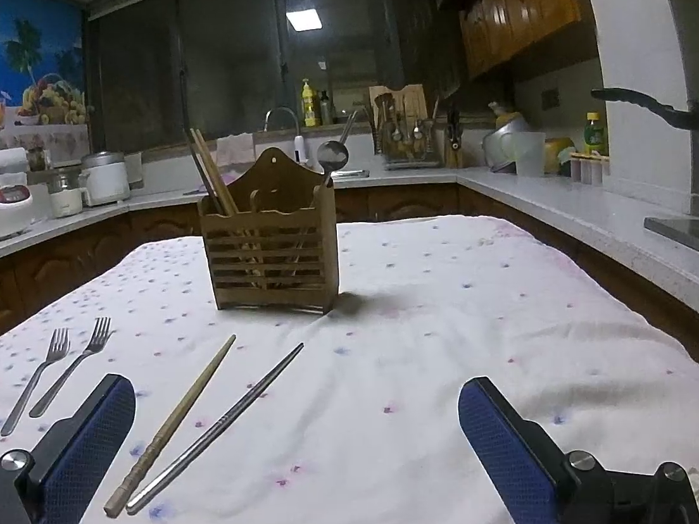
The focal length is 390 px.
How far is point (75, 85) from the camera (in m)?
2.087
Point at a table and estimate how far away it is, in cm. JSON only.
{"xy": [476, 336], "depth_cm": 32.4}
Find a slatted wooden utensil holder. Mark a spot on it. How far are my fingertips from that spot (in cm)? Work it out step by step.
Where the fingertips would meet: at (297, 372), depth ≈ 12.9 cm
Slatted wooden utensil holder: at (274, 247), depth ≈ 42.5 cm
Ahead = object depth - fingertip depth = 42.5 - 12.9 = 29.6 cm
Right of the fingertips ≈ -2.3 cm
Down from the fingertips ≈ -5.5 cm
Distance = √(ahead² + right² + down²) = √(29.6² + (-2.3)² + (-5.5)²) = 30.2 cm
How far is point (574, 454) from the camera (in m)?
0.061
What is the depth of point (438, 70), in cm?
186.0
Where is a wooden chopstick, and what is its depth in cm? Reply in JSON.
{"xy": [173, 426], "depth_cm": 25.0}
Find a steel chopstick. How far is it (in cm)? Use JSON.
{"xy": [222, 426], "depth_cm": 25.2}
